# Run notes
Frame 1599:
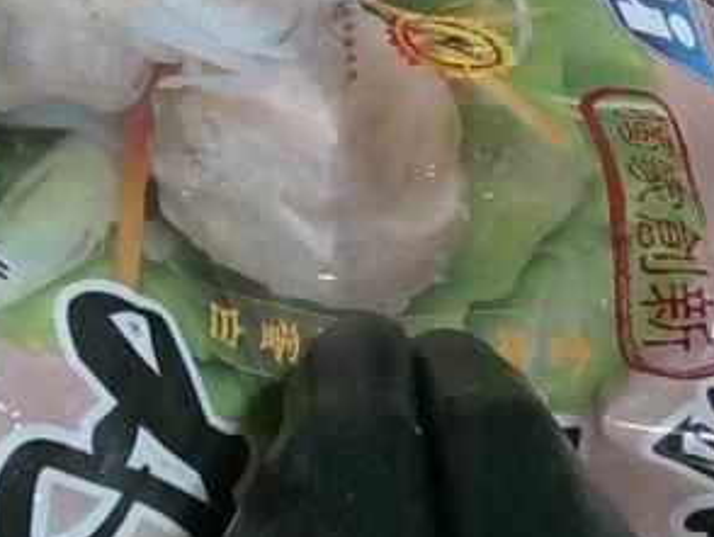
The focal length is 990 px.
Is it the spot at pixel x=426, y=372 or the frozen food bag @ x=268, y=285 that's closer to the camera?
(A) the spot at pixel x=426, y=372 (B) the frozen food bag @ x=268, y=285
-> (A)
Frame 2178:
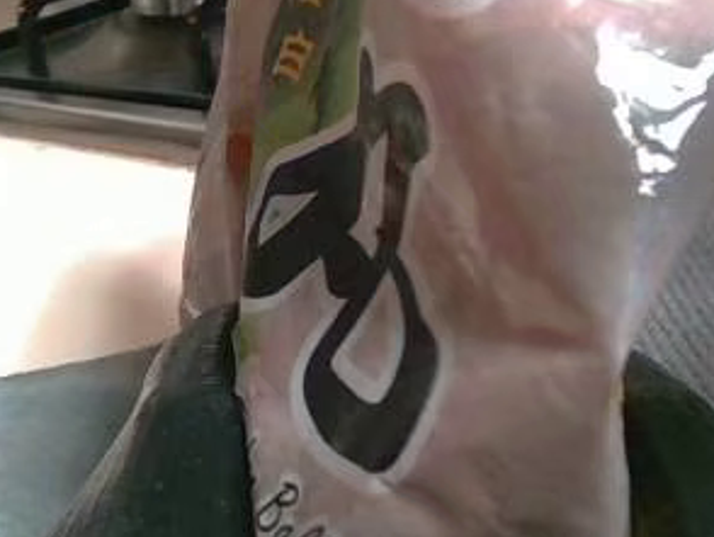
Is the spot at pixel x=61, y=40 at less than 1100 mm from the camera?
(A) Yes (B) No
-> (A)
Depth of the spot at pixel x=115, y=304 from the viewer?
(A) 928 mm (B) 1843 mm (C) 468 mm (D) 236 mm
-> (D)
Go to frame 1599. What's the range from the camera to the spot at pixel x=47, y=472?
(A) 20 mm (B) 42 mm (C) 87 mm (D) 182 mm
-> (C)
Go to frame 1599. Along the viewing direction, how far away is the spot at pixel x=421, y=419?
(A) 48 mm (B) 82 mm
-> (B)
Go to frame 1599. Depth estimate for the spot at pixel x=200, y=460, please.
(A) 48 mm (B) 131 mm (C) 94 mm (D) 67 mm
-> (C)
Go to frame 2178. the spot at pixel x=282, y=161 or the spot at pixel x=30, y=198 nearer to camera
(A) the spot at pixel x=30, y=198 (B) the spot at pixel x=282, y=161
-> (B)
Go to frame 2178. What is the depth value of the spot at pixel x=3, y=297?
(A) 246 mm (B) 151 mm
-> (A)
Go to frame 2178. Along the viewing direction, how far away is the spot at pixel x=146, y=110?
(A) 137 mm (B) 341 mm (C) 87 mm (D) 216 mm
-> (B)
